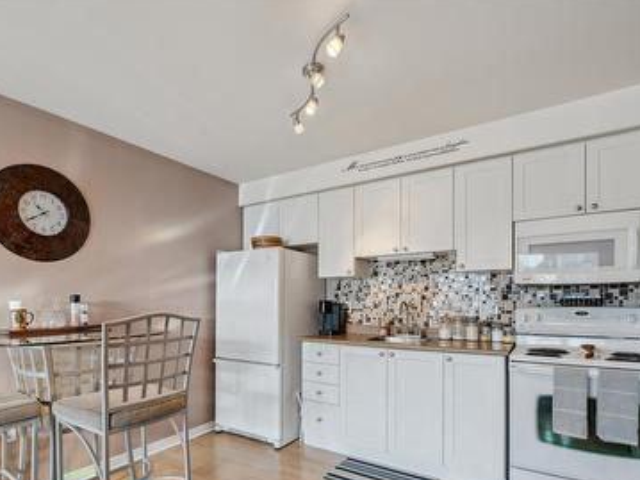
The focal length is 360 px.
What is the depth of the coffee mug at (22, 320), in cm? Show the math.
Endpoints: (9, 318), (34, 318)
Physical size ≈ 13.6 cm
Size in pixels = 34 - 9 = 25 px
Depth = focal length × physical size / size in pixels = 360 × 13.6 / 25 = 195.8 cm
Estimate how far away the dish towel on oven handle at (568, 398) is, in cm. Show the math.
Endpoints: (571, 366), (569, 437)
Physical size ≈ 38.7 cm
Size in pixels = √((571 - 569)² + (437 - 366)²) = 71 px
Depth = focal length × physical size / size in pixels = 360 × 38.7 / 71 = 196.2 cm
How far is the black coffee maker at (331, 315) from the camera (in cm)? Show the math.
Endpoints: (332, 299), (332, 336)
Physical size ≈ 33.8 cm
Size in pixels = 336 - 299 = 37 px
Depth = focal length × physical size / size in pixels = 360 × 33.8 / 37 = 328.9 cm
